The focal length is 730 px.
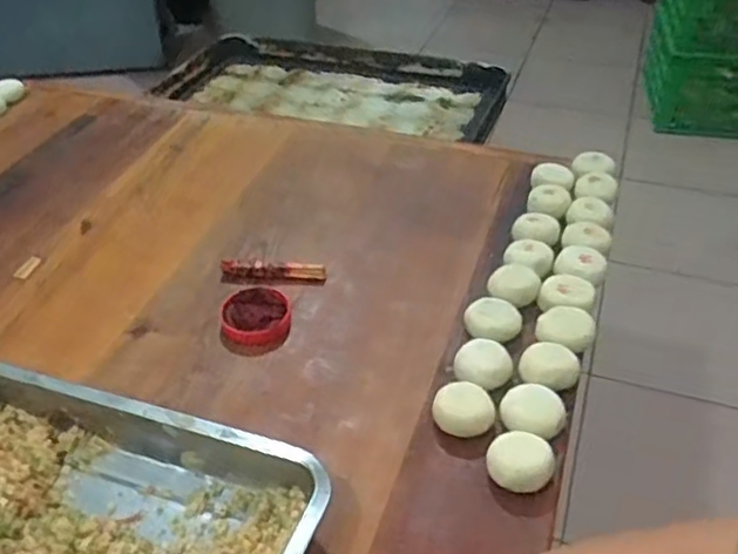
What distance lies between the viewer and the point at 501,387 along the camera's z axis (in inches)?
24.79

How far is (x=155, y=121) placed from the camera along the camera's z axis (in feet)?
3.331

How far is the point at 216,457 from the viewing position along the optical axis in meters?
0.556

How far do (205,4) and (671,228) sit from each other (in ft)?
5.151

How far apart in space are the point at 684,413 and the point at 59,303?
1.172m

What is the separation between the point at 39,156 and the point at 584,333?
2.418ft

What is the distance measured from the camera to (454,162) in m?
0.925

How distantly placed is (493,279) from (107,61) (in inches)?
87.89

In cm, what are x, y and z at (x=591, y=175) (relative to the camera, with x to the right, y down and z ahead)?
(25.8, -11.8, 85.2)

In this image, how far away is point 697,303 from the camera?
1.626 meters

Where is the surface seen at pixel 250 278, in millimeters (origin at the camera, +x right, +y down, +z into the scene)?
(-123, 2, 752)

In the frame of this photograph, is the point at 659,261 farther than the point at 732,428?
Yes

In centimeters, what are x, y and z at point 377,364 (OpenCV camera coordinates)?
(0.7, 8.0, 66.6)

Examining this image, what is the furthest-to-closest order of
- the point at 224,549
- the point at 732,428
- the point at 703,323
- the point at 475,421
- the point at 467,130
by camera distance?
1. the point at 703,323
2. the point at 732,428
3. the point at 467,130
4. the point at 475,421
5. the point at 224,549

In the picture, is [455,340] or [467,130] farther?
[467,130]

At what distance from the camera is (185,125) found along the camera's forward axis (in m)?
1.004

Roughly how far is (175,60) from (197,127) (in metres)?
1.640

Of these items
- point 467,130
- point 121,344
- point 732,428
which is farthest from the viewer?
point 732,428

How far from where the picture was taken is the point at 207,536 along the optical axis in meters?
0.526

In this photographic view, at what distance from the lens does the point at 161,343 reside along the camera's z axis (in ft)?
2.265

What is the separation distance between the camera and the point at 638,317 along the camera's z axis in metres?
1.594

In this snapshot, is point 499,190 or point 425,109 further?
point 425,109

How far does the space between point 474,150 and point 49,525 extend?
2.153 ft
